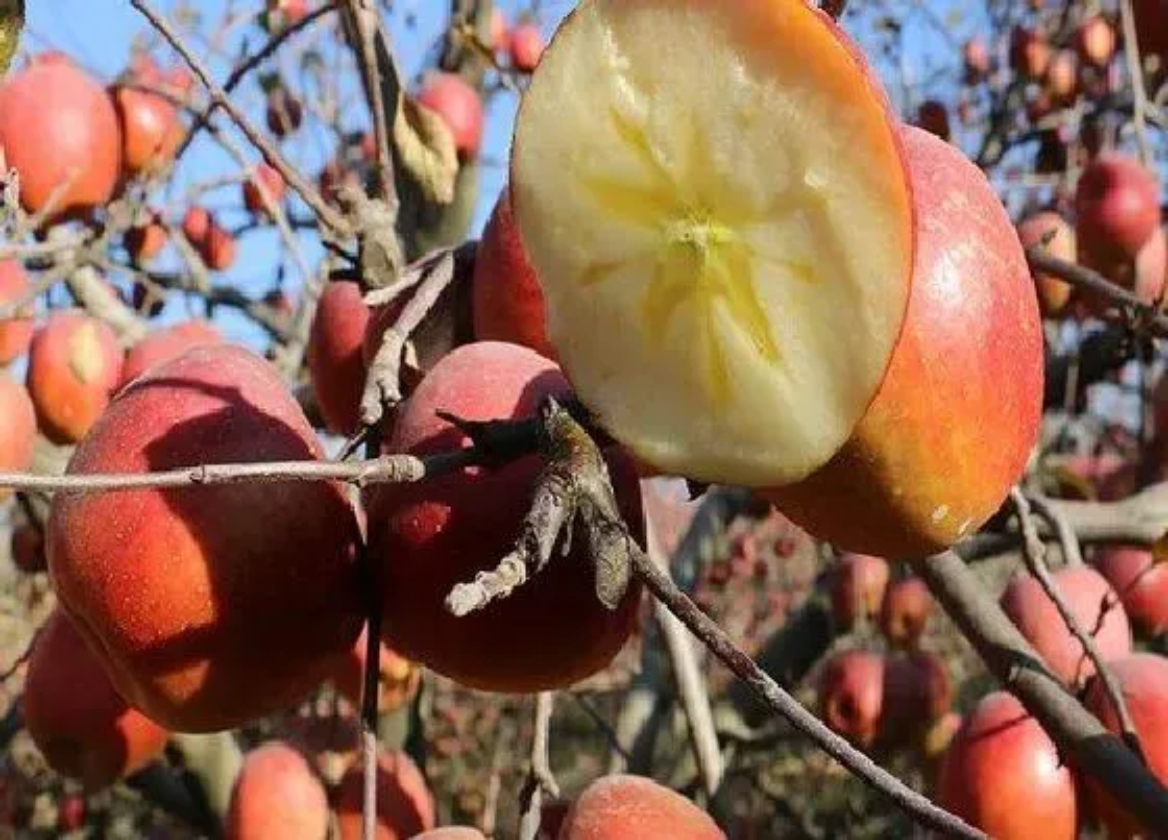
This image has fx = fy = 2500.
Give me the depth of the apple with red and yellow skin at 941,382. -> 0.490 metres
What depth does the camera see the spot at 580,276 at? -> 0.484 metres
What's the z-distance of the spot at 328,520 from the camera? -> 0.535 metres
